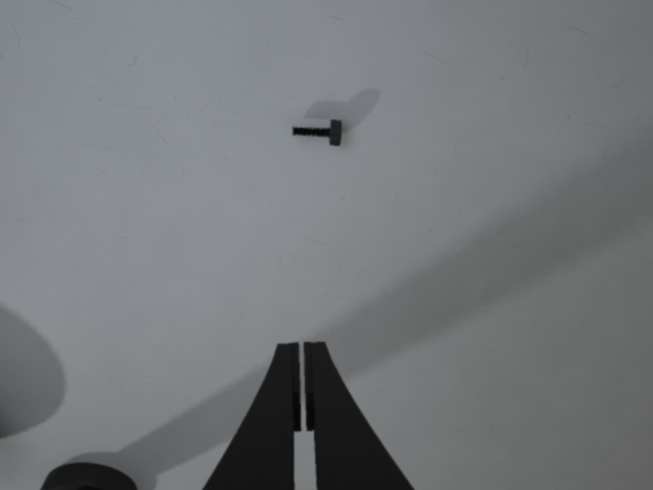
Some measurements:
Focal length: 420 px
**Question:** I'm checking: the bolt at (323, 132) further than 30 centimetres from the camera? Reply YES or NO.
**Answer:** NO

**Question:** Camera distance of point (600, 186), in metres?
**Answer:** 0.277 metres

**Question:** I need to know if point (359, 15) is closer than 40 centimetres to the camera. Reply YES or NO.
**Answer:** YES

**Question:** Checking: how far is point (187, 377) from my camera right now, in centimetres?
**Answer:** 35.3 centimetres

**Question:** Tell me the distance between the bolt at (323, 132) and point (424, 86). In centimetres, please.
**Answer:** 6.2 centimetres

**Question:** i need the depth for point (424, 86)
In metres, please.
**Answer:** 0.239 metres

